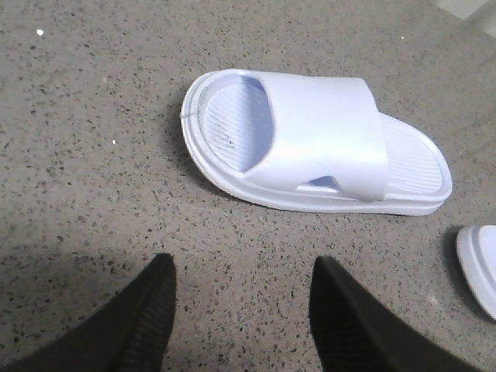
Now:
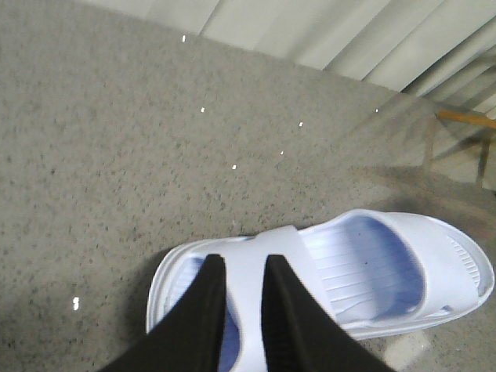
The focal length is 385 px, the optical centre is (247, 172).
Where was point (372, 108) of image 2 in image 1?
out of view
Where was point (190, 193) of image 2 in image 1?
[291, 62]
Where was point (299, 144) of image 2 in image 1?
[419, 70]
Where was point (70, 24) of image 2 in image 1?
out of view
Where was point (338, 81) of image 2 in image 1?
[483, 34]
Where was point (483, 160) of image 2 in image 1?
out of view
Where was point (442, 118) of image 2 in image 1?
out of view
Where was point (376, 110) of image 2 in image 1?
out of view
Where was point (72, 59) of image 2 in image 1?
out of view
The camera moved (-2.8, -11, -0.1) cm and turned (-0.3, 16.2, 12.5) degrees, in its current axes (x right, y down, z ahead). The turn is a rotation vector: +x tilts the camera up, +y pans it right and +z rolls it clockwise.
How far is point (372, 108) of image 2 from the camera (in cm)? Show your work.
In image 1: out of view, so can't triangulate
Estimated depth ≈ 68.3 cm
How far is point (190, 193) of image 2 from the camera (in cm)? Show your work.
In image 1: (291, 62)
Lens distortion: small
Without the rotation = (291, 62) rotated by (0.3, -16.2, -12.5) degrees = (156, 63)
Shift in y = 63 - 193 = -130 px
Pixels from centre = 63 - 172 = -109 px
Depth = (focal length × move down - pixels from centre × move ahead) / shift = (385 × (-11) - (-109) × (-0.1)) / (-130) = (-4235 - 10.9) / (-130) = -4245.9 / (-130) = 32.7 cm
